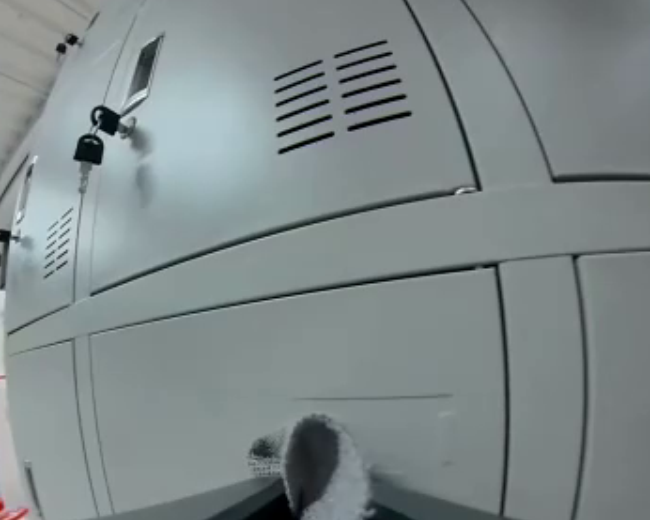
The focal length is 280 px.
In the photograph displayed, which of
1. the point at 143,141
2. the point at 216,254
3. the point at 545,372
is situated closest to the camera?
the point at 545,372

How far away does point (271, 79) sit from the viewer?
164 millimetres

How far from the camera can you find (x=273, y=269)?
0.129m

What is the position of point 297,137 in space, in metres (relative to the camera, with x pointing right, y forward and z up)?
(-0.013, 0.144, 0.062)

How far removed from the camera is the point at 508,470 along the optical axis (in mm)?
75

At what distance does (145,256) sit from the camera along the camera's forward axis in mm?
166

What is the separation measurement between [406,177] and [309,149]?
0.163 ft

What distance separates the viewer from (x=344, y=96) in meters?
0.143

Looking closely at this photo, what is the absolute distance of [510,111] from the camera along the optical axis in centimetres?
11.2

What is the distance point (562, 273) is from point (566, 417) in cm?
5.3

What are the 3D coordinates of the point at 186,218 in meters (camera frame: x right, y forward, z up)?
(-0.079, 0.158, 0.026)

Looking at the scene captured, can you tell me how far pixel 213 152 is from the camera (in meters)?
0.164

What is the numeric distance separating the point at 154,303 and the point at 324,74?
0.161 metres

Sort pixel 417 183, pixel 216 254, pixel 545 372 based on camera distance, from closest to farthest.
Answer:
pixel 545 372 → pixel 417 183 → pixel 216 254

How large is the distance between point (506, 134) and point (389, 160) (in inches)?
1.99

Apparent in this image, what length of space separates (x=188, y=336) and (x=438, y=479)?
0.136 m

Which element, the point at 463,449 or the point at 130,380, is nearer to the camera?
the point at 463,449

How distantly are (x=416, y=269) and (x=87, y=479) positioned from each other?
0.298 metres

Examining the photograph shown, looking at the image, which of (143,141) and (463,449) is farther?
(143,141)

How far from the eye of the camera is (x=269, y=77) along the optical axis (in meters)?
0.165

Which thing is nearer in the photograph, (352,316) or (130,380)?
(352,316)

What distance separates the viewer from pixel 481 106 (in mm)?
116

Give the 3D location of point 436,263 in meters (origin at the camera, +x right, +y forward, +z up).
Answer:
(0.042, 0.106, 0.000)
